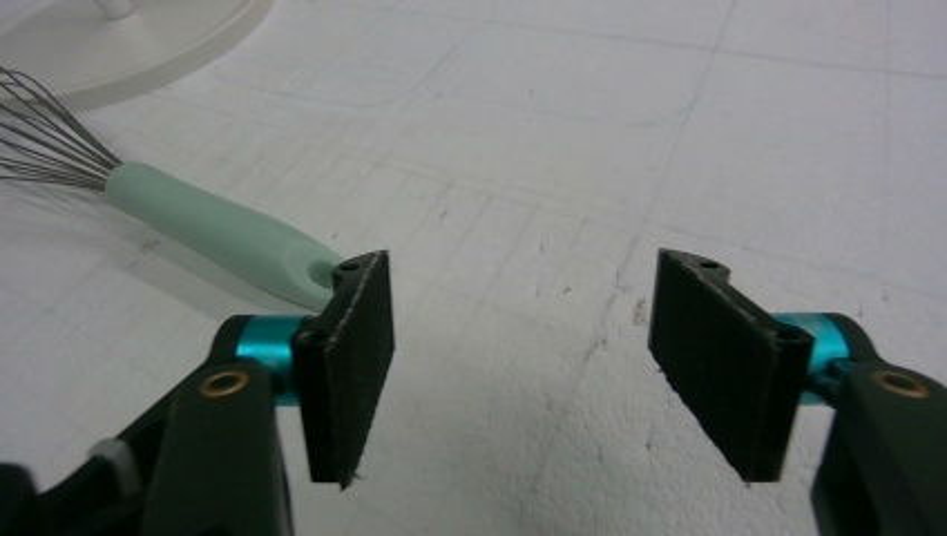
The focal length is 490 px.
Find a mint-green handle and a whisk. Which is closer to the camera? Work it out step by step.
Mint-green handle: pixel (235, 235), depth ~ 17.3 cm
Whisk: pixel (50, 150), depth ~ 26.3 cm
Compare the depths: 17.3 < 26.3
Closer: mint-green handle
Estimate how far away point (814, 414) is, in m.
0.123
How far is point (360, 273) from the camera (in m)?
0.090
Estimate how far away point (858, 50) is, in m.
0.227
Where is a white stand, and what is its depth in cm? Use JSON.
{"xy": [103, 50], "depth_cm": 31.1}
